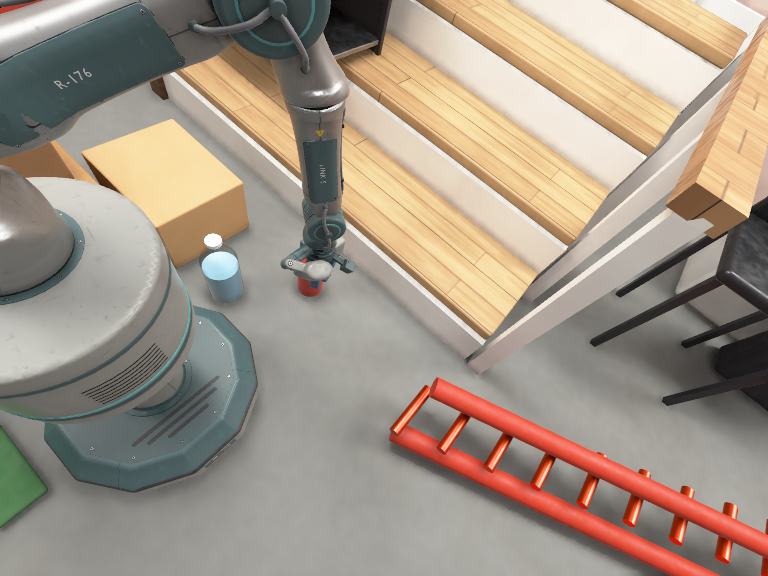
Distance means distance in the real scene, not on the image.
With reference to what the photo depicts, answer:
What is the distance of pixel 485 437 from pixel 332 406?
576 millimetres

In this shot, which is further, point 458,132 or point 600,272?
point 458,132

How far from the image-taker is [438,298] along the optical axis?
136.1 cm

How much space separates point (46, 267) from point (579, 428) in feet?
5.456

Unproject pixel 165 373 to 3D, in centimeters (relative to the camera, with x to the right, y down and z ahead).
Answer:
(-40.7, 15.9, 67.0)

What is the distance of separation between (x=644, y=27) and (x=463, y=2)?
74.9 centimetres

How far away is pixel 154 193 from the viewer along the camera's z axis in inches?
47.83

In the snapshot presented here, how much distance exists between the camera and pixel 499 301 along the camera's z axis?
137.4 centimetres

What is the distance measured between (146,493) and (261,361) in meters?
0.478

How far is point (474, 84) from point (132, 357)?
1685mm

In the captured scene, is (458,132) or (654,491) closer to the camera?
(654,491)

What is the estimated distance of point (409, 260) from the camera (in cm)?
137.3

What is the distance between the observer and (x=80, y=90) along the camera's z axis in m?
0.340

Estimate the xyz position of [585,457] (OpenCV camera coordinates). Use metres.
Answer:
(0.623, 0.524, 1.110)

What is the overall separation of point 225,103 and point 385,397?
4.637ft

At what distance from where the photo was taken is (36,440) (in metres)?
1.028

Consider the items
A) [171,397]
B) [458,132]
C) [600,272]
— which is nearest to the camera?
[600,272]

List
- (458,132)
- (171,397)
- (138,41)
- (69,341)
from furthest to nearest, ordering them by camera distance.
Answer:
(458,132) > (171,397) > (69,341) > (138,41)

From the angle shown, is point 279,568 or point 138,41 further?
point 279,568

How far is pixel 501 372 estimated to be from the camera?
147.5cm

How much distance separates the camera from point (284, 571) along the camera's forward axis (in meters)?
1.010

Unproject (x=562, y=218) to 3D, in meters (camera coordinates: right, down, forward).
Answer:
(0.674, -0.263, 1.358)

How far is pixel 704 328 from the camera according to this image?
73.74 inches
